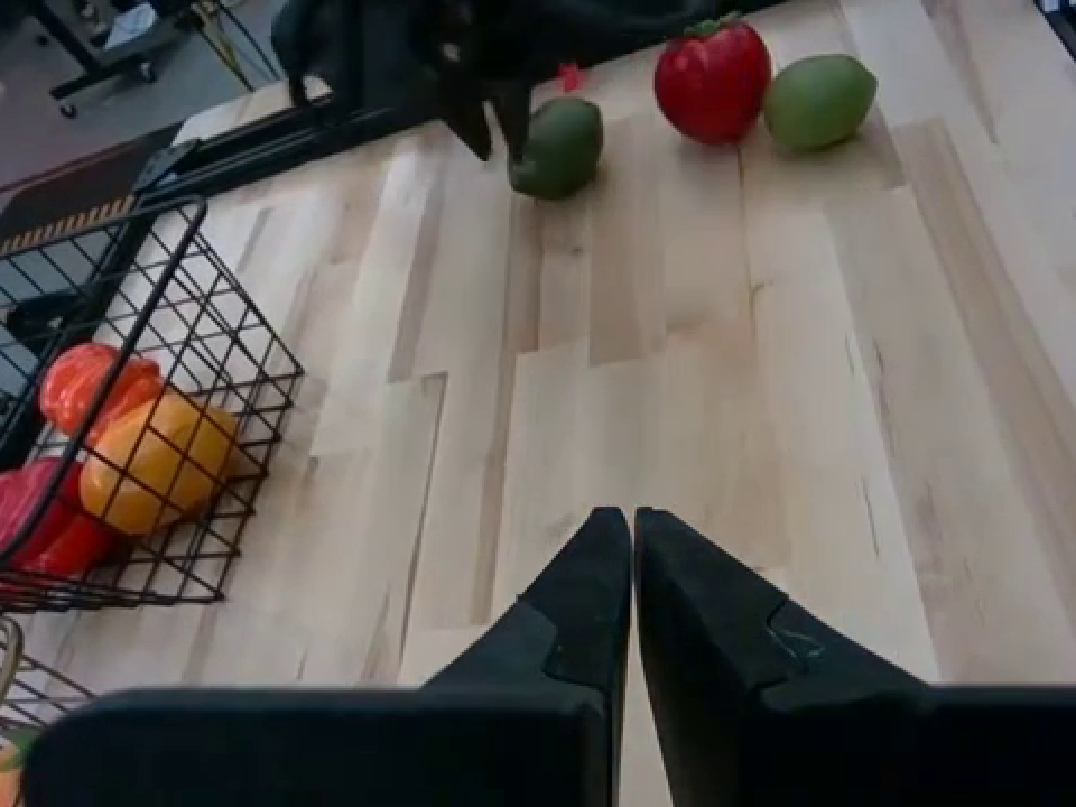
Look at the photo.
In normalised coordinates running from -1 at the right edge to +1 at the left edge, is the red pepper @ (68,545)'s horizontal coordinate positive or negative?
positive
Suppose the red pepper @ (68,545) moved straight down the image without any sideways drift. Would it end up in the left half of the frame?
yes
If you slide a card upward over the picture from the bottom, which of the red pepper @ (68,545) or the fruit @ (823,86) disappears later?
the fruit
